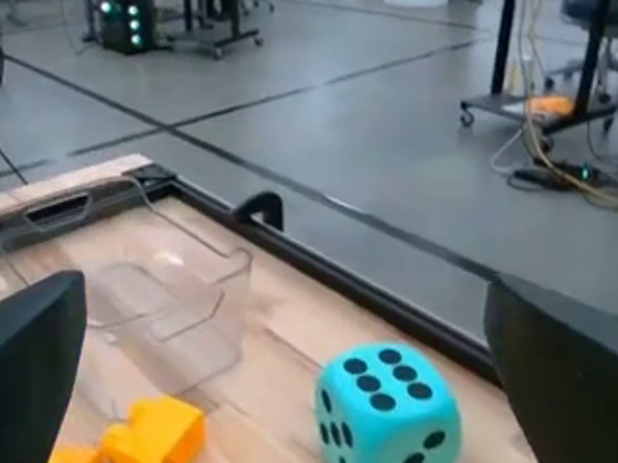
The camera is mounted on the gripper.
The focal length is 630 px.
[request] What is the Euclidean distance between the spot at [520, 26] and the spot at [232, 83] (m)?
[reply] 2.07 meters
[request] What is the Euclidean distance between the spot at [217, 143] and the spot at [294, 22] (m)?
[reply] 3.28 meters
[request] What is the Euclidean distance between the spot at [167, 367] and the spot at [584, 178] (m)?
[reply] 3.09 meters
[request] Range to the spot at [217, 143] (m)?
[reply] 3.68 meters
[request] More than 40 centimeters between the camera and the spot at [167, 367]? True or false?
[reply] true
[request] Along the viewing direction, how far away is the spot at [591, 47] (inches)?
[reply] 139 inches
